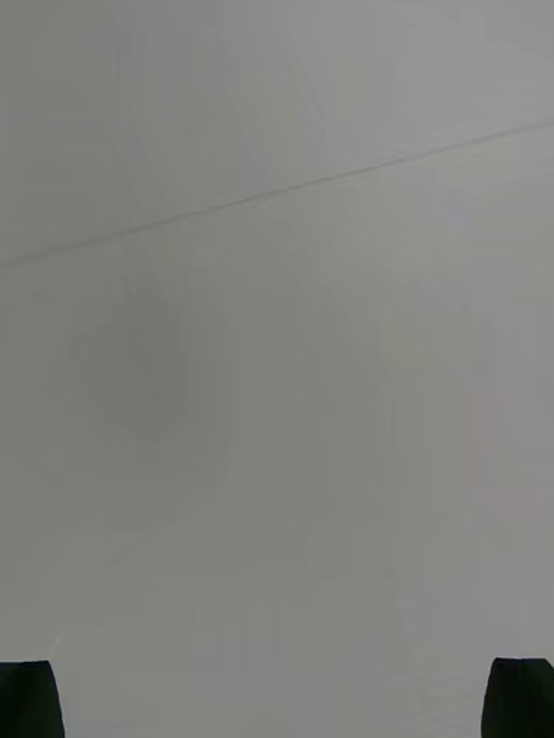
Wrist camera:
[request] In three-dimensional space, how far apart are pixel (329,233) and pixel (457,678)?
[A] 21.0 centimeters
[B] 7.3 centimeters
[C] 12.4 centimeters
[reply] A
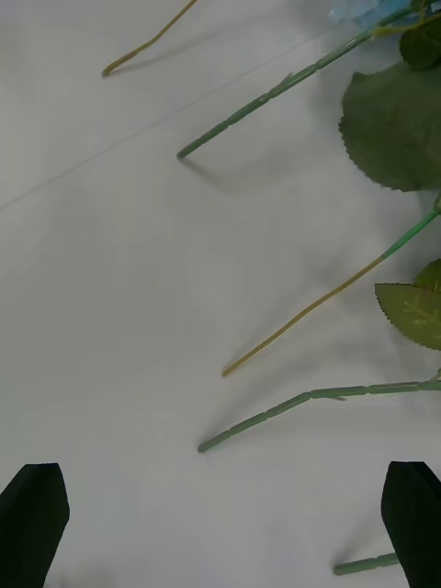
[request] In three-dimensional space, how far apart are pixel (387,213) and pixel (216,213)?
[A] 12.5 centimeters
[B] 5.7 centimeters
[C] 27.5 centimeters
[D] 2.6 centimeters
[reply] A
